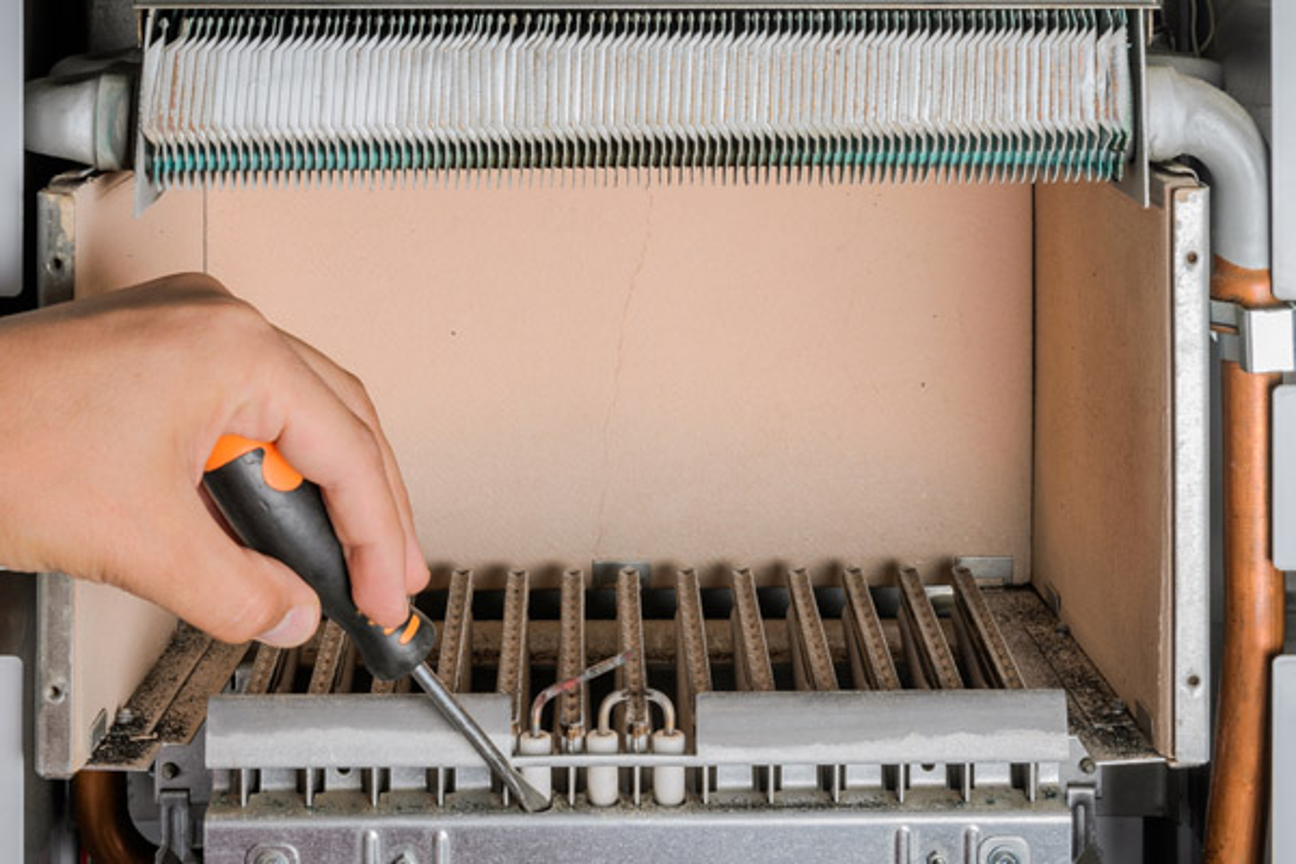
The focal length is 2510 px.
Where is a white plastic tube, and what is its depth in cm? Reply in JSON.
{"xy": [601, 772], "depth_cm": 76.8}
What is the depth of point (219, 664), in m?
0.868
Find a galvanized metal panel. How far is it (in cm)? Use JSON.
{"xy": [1189, 469], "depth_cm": 75.9}
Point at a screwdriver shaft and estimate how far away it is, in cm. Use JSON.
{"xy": [478, 739], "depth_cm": 75.6}
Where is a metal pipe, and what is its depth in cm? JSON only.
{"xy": [1221, 154], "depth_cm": 75.6}
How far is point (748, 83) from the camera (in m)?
0.743
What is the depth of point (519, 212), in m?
0.932
